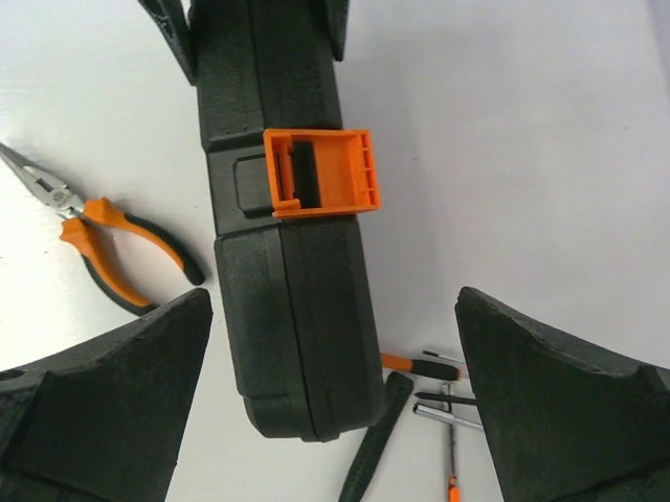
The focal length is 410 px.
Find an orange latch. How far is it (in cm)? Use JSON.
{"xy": [321, 173], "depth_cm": 18.0}
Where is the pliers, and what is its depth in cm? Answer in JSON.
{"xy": [77, 211], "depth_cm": 27.5}
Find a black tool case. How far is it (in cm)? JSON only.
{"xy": [291, 274], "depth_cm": 17.5}
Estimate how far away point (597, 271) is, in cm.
38.9
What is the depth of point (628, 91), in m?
0.421
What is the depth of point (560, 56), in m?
0.403
